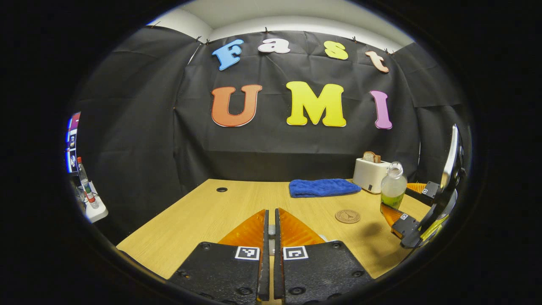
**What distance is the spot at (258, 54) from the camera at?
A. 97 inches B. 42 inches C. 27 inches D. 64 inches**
C.

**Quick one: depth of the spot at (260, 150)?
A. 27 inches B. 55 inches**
A.

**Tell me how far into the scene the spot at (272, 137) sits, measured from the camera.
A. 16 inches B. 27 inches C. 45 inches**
B.

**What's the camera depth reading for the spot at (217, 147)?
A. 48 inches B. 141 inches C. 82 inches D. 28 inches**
D.

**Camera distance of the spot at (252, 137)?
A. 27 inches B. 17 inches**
A.

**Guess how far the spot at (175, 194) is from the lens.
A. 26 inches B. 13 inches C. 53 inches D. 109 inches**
A.

